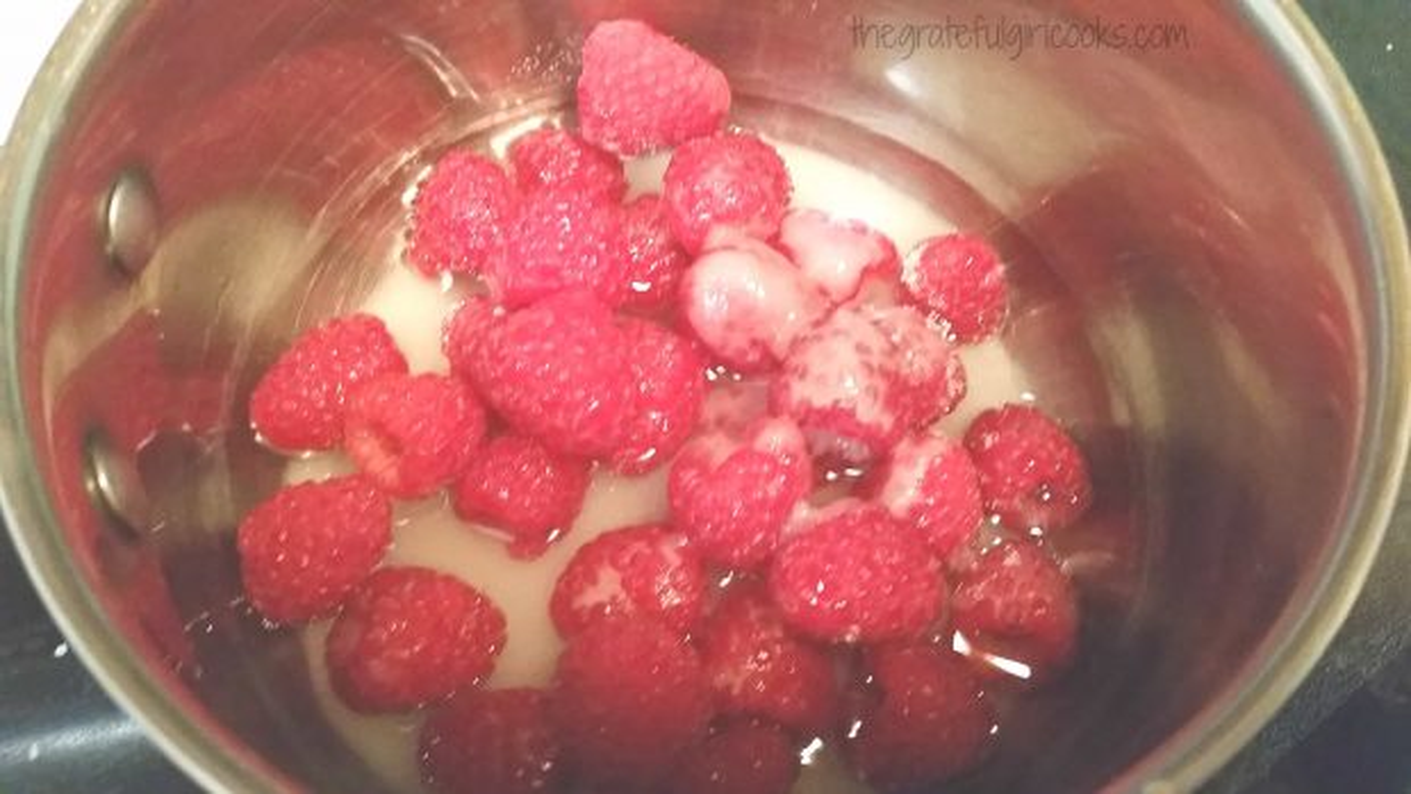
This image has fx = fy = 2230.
Looking at this photo, what's the depth of the raspberry at (868,381)? Tell me briefly. -> It's about 28.3 cm away.
Any idea how far pixel (677,367) is from the raspberry at (868,381)? Tell me briefly. -> Best guess: 2.4 cm.
Estimate depth: pixel (1189,538). Tell me briefly. -> The camera is 28.9 cm from pixel (1189,538).
